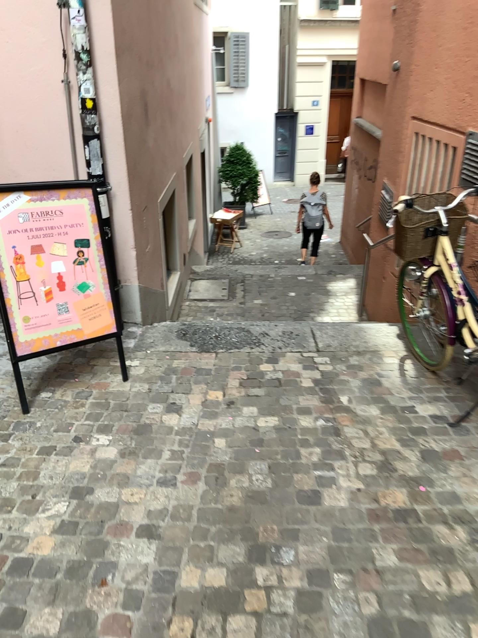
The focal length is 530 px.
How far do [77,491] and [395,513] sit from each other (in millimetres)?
1285

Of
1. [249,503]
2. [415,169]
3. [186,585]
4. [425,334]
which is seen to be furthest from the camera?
[415,169]

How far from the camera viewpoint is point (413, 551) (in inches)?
74.7

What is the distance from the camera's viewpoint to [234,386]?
3.10 meters

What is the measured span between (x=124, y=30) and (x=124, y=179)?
0.92m

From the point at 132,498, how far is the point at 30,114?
2395 millimetres

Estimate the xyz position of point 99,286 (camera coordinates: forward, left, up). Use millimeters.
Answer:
(3029, 787, 144)

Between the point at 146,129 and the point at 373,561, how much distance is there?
10.9 feet

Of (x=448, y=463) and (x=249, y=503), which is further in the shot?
(x=448, y=463)

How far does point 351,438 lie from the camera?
2.56 meters

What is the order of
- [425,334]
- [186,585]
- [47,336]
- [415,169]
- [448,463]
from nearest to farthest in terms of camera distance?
[186,585] < [448,463] < [47,336] < [425,334] < [415,169]

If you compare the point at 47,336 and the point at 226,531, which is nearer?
the point at 226,531

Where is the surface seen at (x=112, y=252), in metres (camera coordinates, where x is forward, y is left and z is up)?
(3.27, 0.77, 0.37)

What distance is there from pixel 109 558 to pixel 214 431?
0.89m

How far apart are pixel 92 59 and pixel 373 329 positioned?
8.33 ft

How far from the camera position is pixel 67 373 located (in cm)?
317

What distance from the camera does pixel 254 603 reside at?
67.1 inches

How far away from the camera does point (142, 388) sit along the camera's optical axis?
9.98ft

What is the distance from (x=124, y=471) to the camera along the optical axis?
2332 mm

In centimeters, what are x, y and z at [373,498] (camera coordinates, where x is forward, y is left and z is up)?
(216, -55, -76)

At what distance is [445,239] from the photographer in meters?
2.78

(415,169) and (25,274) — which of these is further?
(415,169)

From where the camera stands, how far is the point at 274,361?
11.2ft
